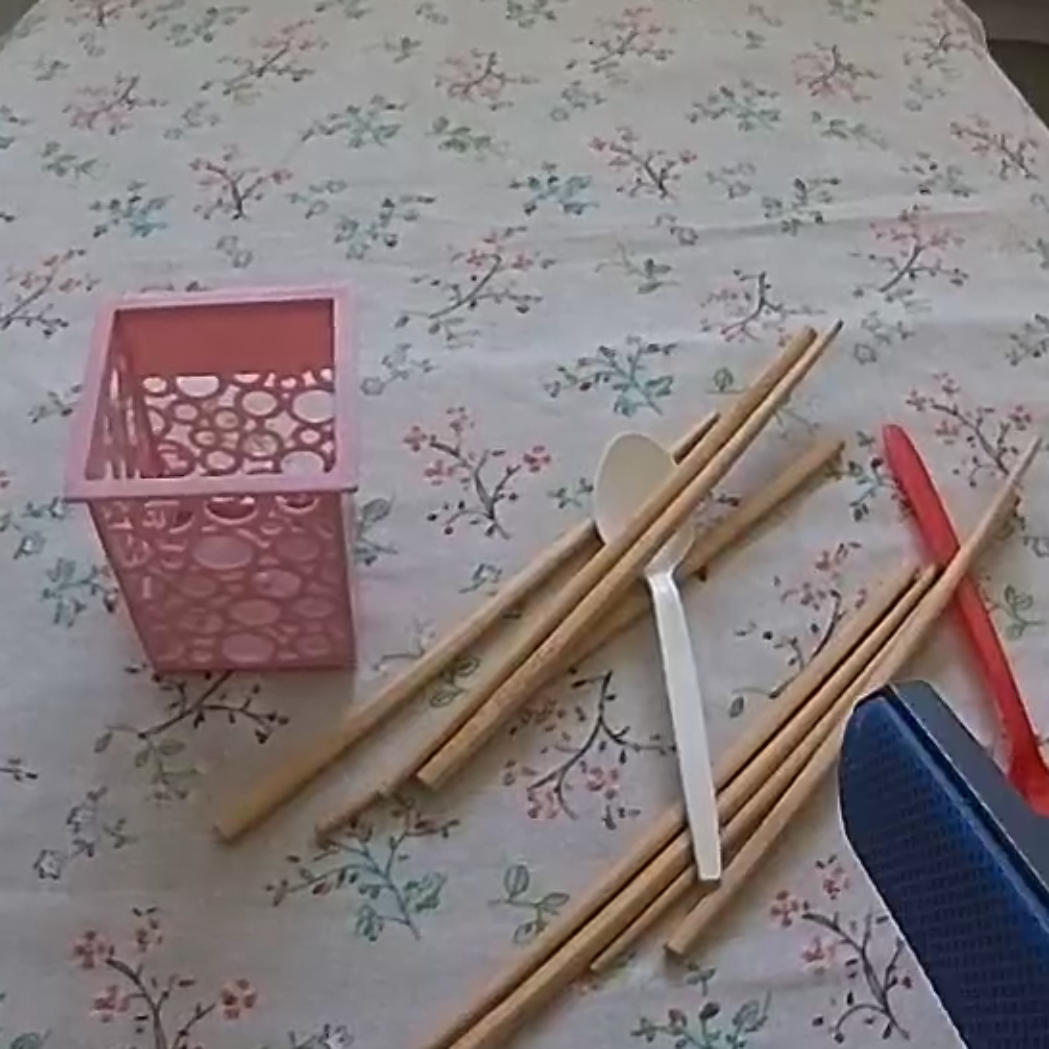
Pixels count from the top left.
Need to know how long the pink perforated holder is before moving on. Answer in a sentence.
It comes to about 0.120m.
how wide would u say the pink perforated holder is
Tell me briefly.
Somewhere near 0.075m.
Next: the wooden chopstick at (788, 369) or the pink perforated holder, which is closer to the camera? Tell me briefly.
The pink perforated holder.
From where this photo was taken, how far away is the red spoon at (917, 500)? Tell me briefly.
About 0.400m from the camera.
